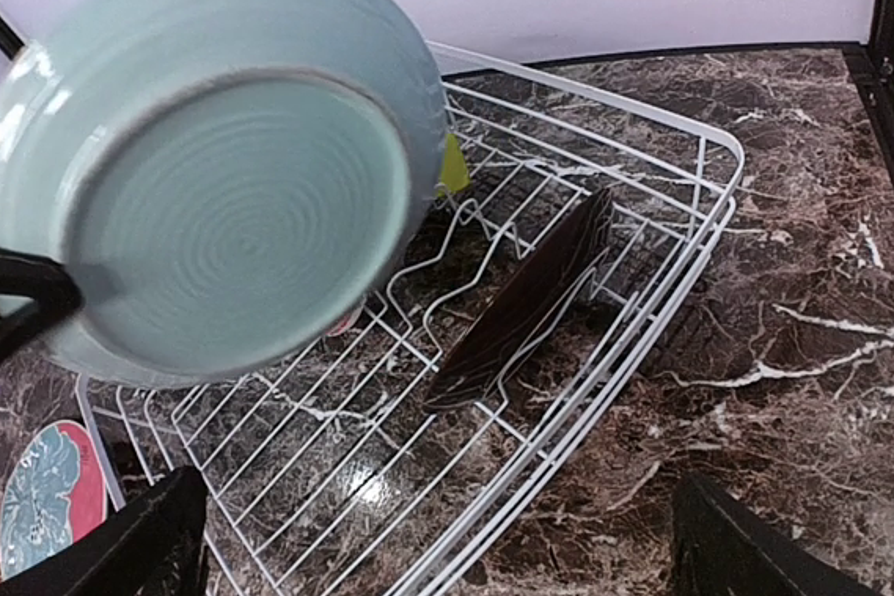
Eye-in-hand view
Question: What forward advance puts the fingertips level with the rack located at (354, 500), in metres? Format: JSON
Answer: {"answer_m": 0.168}

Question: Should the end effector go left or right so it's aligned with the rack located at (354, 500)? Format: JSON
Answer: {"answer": "left"}

